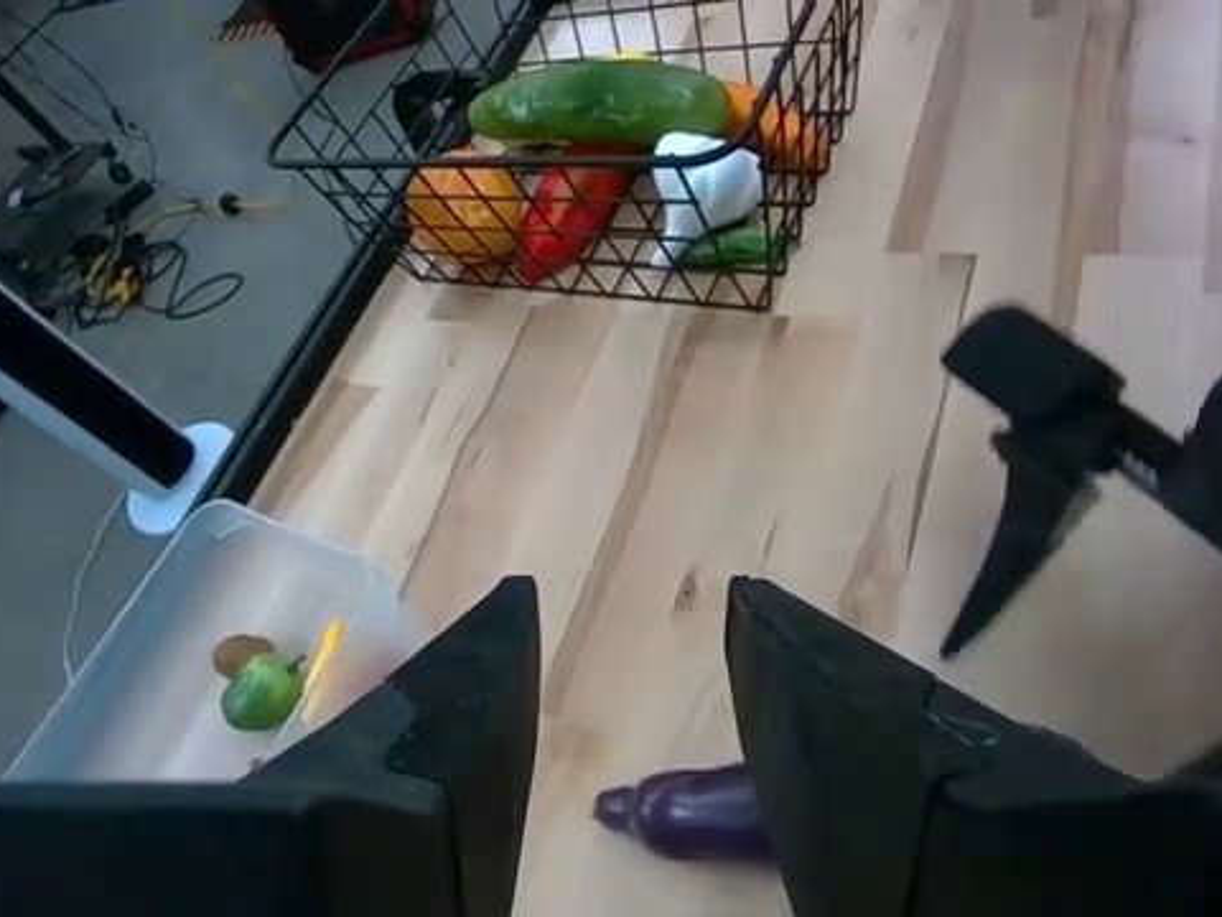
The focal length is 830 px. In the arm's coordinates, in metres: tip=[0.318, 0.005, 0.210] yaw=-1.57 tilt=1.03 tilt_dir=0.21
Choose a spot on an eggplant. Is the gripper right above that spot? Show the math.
Eggplant: pixel (691, 813)
Where the gripper would land: (810, 894)
Gap right in the image ≈ -0.035 m
Gap up in the image ≈ 0.024 m
Image right, in the arm's axes = (cos(yaw), sin(yaw)) = (cos(-1.57), sin(-1.57)) = (0.001, -1.000)
Image up, in the arm's axes = (-sin(yaw), cos(yaw)) = (1.000, 0.001)
Move = gap right × image right + gap up × image up = -0.035 × (0.001, -1.000) + 0.024 × (1.000, 0.001) = (0.024, 0.035) m
Target = tip + move = (0.318, 0.005) + (0.024, 0.035) = (0.342, 0.040) m
Length of the move = √(0.024² + 0.035²) = 0.042 m
Lined up (within 0.02 m)? 0.042 ≥ 0.02, so no
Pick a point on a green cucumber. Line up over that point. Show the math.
Green cucumber: pixel (594, 100)
Where the gripper would land: (810, 894)
Gap right in the image ≈ -0.041 m
Gap up in the image ≈ 0.388 m
Image right, in the arm's axes = (cos(yaw), sin(yaw)) = (cos(-1.57), sin(-1.57)) = (0.001, -1.000)
Image up, in the arm's axes = (-sin(yaw), cos(yaw)) = (1.000, 0.001)
Move = gap right × image right + gap up × image up = -0.041 × (0.001, -1.000) + 0.388 × (1.000, 0.001) = (0.388, 0.041) m
Target = tip + move = (0.318, 0.005) + (0.388, 0.041) = (0.706, 0.046) m
Length of the move = √(0.388² + 0.041²) = 0.390 m
Lined up already (within 0.02 m)? 0.390 ≥ 0.02, so no
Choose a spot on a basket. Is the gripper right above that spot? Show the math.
Basket: pixel (431, 192)
Where the gripper would land: (810, 894)
Gap right in the image ≈ -0.146 m
Gap up in the image ≈ 0.370 m
Image right, in the arm's axes = (cos(yaw), sin(yaw)) = (cos(-1.57), sin(-1.57)) = (0.001, -1.000)
Image up, in the arm's axes = (-sin(yaw), cos(yaw)) = (1.000, 0.001)
Move = gap right × image right + gap up × image up = -0.146 × (0.001, -1.000) + 0.370 × (1.000, 0.001) = (0.370, 0.146) m
Target = tip + move = (0.318, 0.005) + (0.370, 0.146) = (0.688, 0.151) m
Length of the move = √(0.370² + 0.146²) = 0.398 m
Lined up (within 0.02 m)? 0.398 ≥ 0.02, so no
